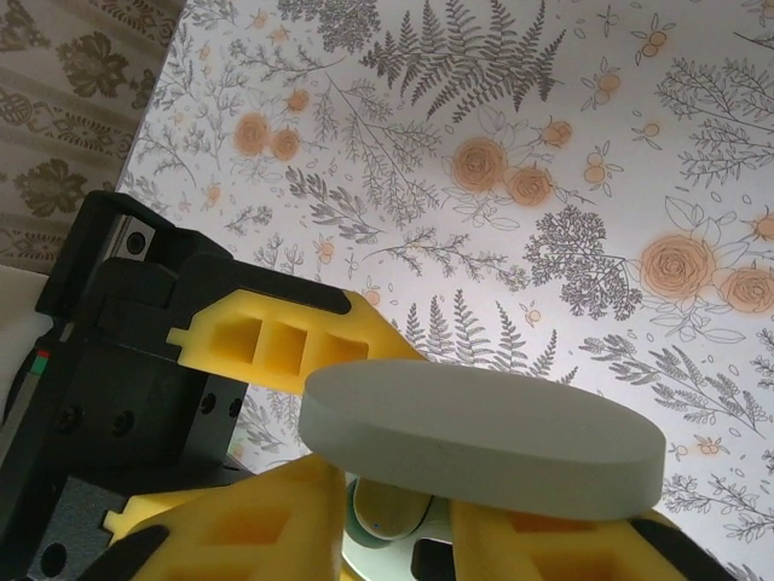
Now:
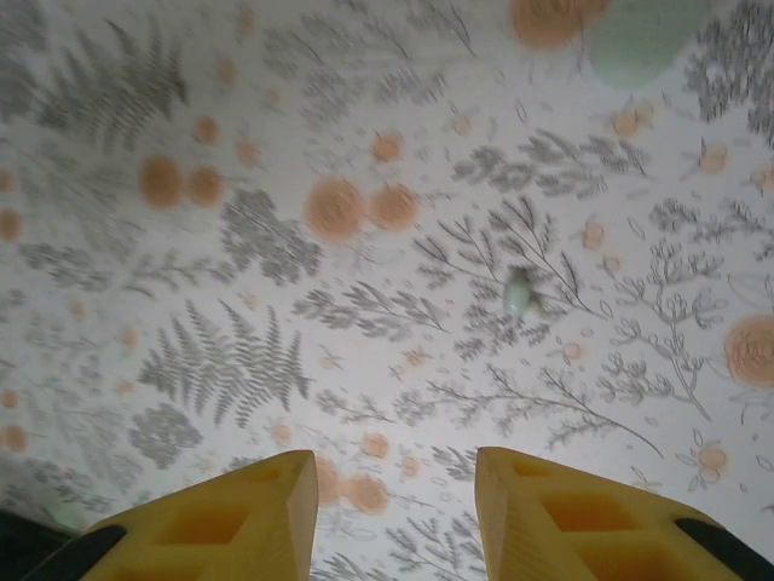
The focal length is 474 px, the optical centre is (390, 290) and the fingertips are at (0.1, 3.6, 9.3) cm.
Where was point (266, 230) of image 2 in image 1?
[585, 256]
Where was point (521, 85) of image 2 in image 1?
out of view
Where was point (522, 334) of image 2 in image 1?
out of view
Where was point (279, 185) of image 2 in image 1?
[620, 217]
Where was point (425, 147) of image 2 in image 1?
out of view
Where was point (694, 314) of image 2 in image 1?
out of view
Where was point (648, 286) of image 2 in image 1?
out of view
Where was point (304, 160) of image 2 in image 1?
[662, 203]
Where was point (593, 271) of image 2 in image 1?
out of view
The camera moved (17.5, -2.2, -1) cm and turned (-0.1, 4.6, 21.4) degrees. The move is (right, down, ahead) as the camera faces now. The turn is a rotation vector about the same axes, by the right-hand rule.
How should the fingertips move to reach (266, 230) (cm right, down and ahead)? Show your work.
In image 1: (585, 256)
Lens distortion: small
Corrected for the turn = (585, 256) rotated by (0.1, -4.6, -21.4) degrees = (518, 196)
Parallax in x = 518 - 266 = 252 px
Pixels from centre = 518 - 390 = 128 px
Depth = (focal length * move right - pixels from centre * move ahead) / parallax = (474 * 17.5 - 128 * (-1)) / 252 = (8295 - (-128)) / 252 = 8423 / 252 = 33.4 cm
Right of the camera = (x - centre x) * depth / focal length = (266 - 390) * 33.4 / 474 = -8.7 cm
Down from the camera = (y - centre y) * depth / focal length = (230 - 290) * 33.4 / 474 = -4.2 cm
Offset = (right, down, depth) - fingertips = (-8.7, -4.2, 33.4) - (0.1, 3.6, 9.3) = (-8.8, -7.8, 24.1) cm
If I closed now, would that point be between the fingertips? no
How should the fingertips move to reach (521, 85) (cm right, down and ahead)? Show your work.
In image 1: out of view, so can't triangulate
Depth ≈ 27.0 cm
Right of the camera ≈ 7.6 cm
Down from the camera ≈ -11.8 cm
Offset = (right, down, depth) - fingertips = (7.6, -11.8, 27.0) - (0.1, 3.6, 9.3) = (7.5, -15.4, 17.7) cm
If I closed now, would that point be between the fingertips? no
